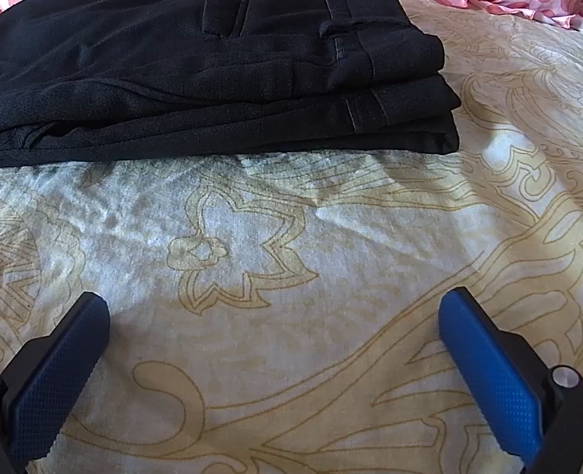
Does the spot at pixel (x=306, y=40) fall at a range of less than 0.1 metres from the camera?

no

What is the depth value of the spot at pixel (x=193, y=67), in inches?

6.1 inches

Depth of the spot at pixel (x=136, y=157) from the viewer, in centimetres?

15.3 centimetres

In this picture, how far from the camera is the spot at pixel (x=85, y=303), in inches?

3.9 inches

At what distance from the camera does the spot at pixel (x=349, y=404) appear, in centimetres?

10.0 centimetres

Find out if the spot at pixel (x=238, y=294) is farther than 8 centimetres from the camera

yes

